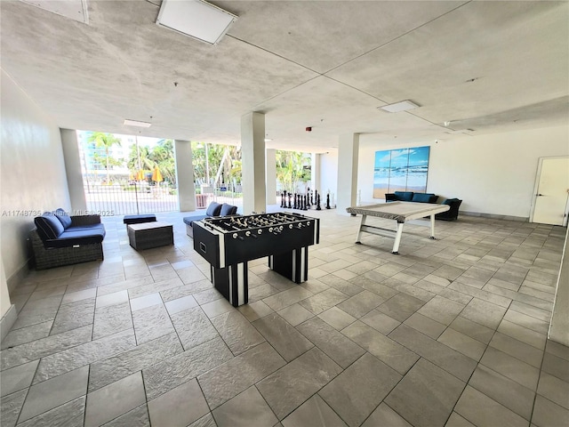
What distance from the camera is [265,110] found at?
500 centimetres

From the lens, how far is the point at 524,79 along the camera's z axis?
3461 millimetres

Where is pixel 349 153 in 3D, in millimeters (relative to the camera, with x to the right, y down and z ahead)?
(2233, -2051, 7898)

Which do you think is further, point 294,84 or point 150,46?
point 294,84

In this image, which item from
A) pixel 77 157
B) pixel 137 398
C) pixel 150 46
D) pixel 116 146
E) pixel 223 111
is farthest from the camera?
pixel 116 146

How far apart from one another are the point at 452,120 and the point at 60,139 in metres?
10.9

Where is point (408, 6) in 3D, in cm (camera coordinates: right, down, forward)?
(106, -177, 197)

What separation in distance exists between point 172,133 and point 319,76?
19.9 feet

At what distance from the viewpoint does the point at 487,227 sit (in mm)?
6805

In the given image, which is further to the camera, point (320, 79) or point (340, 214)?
point (340, 214)

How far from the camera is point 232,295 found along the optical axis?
2.68 meters

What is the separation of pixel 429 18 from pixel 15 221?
5.65 metres

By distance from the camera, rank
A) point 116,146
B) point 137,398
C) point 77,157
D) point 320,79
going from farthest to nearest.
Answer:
1. point 116,146
2. point 77,157
3. point 320,79
4. point 137,398

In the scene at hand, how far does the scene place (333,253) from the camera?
4.54m

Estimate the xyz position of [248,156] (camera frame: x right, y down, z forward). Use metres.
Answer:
(-0.85, -1.35, 5.43)

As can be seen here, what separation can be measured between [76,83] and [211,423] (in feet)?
16.1

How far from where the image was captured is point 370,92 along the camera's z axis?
4.01 meters

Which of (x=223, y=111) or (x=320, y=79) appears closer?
(x=320, y=79)

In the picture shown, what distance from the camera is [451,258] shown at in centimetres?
423

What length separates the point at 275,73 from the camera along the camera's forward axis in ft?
10.6

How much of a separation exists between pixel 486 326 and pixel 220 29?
399cm

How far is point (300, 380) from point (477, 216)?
388 inches

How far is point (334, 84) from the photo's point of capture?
361cm
